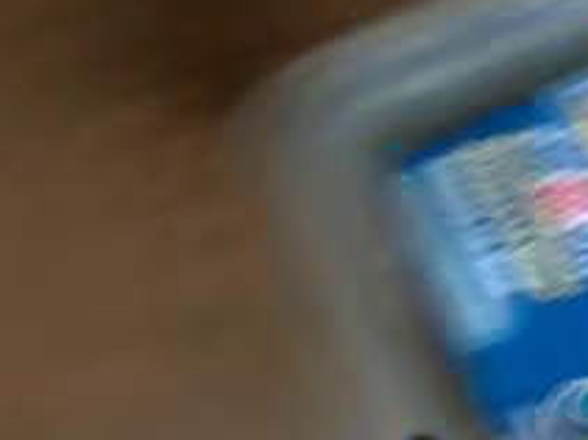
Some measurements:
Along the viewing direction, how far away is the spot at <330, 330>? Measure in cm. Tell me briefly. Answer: The estimated depth of the spot at <330, 330> from the camera is 25.1cm.
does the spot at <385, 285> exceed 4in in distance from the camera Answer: yes
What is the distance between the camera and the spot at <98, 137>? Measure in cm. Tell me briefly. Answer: The spot at <98, 137> appears at a camera distance of 26.0cm.
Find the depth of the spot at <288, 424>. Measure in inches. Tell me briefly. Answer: In this image, the depth of the spot at <288, 424> is roughly 9.9in.
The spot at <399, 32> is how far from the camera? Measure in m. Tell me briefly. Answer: From the lens, the spot at <399, 32> is about 0.254m away.
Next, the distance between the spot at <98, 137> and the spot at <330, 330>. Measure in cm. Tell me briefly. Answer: Straight-line distance, the spot at <98, 137> to the spot at <330, 330>: 8.5cm.
